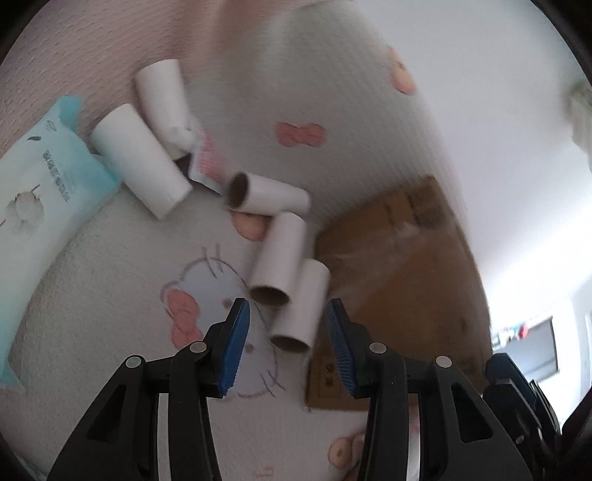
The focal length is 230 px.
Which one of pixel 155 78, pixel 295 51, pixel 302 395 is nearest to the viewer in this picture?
pixel 155 78

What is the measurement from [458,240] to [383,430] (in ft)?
0.655

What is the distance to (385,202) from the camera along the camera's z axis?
272 millimetres

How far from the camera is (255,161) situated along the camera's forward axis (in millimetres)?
272

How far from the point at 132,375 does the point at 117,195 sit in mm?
155

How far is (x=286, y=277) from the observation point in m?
0.209

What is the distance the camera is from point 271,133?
246 mm

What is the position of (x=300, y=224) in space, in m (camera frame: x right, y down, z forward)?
(0.010, -0.024, 0.259)

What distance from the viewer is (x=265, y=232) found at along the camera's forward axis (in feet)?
0.878

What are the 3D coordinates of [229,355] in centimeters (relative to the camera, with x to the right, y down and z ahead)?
(-2.3, 4.1, 7.6)

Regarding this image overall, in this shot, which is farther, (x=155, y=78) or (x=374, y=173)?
(x=374, y=173)

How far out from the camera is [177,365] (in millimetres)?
64

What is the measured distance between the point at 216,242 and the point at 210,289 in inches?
1.91

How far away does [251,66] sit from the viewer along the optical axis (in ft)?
0.579

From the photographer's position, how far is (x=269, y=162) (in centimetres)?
27.5

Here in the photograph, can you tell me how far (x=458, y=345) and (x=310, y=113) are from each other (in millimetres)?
271

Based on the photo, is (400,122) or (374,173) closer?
(400,122)

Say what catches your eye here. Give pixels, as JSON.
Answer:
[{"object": "blue tissue pack", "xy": [44, 178]}]
